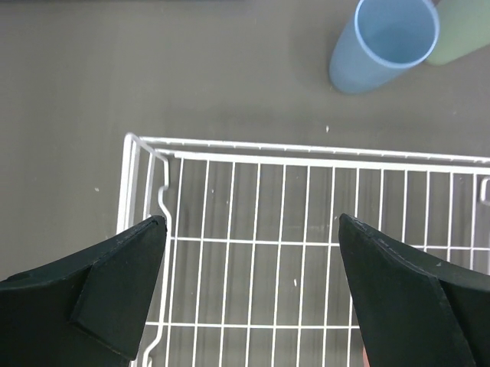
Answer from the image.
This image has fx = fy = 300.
If the hand keeps moving straight where it points, how far until the fingertips are level with the blue cup? 23.8cm
sideways offset the blue cup vs gripper 14.5cm to the right
